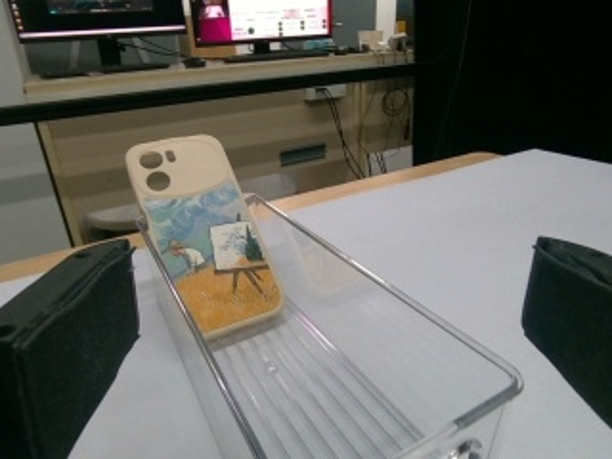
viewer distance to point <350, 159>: 1870 mm
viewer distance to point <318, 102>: 1680 mm
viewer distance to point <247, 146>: 1595 mm
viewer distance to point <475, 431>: 138 mm
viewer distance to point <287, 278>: 323 mm
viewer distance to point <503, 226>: 445 mm
